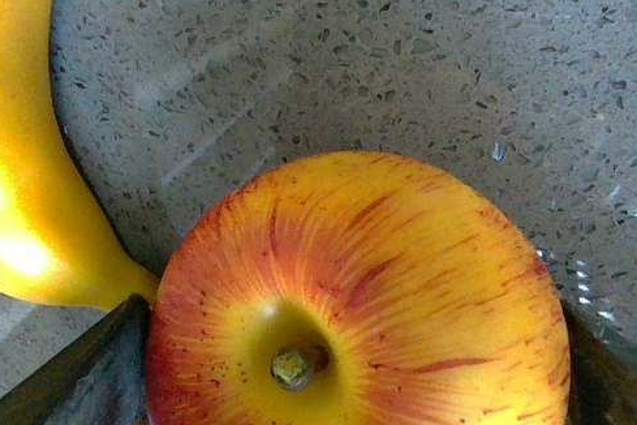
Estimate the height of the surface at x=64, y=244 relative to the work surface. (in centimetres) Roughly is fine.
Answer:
2
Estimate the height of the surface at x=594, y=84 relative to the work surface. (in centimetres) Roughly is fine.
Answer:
0
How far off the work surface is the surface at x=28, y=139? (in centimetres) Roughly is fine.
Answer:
2
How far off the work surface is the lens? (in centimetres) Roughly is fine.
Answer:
11
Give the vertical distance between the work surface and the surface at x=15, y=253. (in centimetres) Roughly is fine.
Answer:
3
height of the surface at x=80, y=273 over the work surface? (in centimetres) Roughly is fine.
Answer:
2
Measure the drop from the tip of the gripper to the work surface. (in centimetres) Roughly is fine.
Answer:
4
